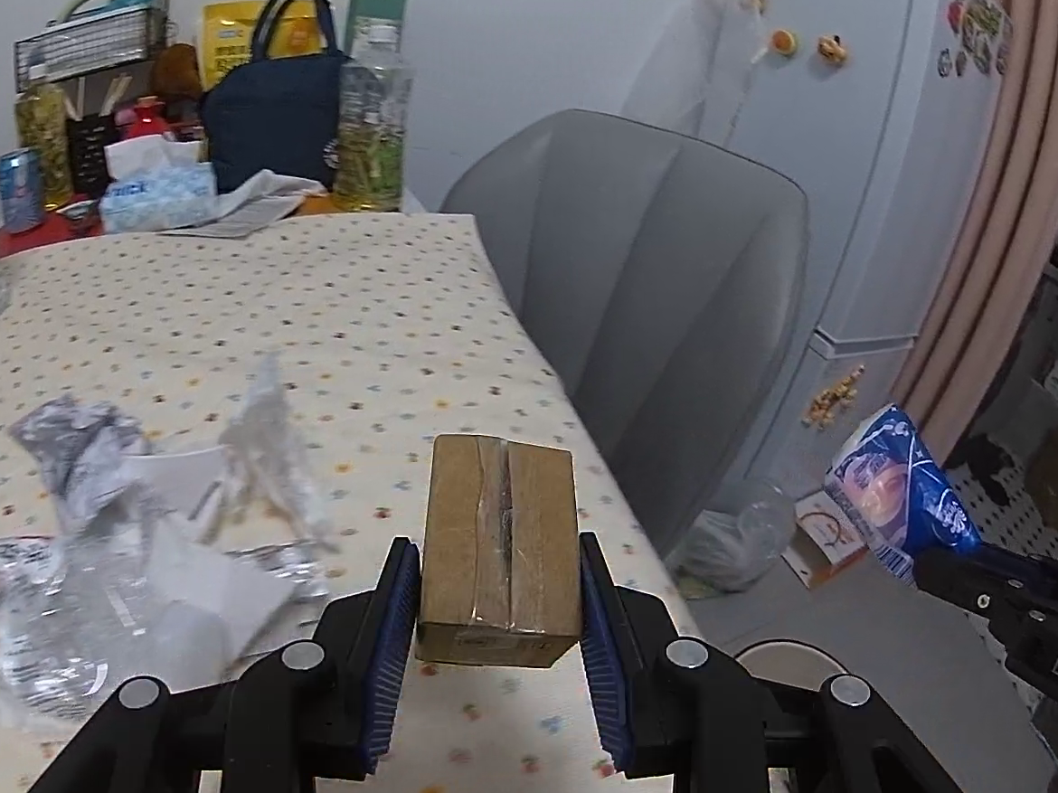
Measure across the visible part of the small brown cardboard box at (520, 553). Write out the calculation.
Physical size ≈ 3.2 cm
Edge pixels: (422, 547), (580, 558)
Apparent size = √((580 − 422)² + (558 − 547)²) = 158 px
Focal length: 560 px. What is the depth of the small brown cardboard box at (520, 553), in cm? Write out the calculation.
Depth = focal length × physical size ÷ apparent size = 560 × 3.2 ÷ 158 = 11.3 cm
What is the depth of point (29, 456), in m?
0.248
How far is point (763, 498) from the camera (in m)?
0.961
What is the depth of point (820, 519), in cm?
120.1
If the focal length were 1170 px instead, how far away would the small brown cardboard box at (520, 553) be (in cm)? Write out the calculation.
Depth = focal length × physical size ÷ apparent size = 1170 × 3.2 ÷ 158 = 23.7 cm
